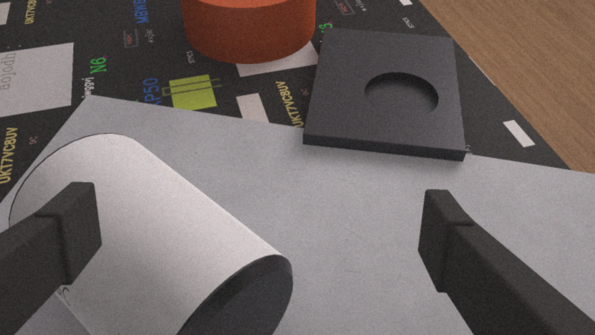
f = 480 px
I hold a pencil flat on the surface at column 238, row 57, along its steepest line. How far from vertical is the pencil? about 0°
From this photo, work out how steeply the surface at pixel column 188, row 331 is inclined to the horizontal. about 51°
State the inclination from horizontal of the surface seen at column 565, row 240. about 0°
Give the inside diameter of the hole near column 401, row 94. about 5 cm
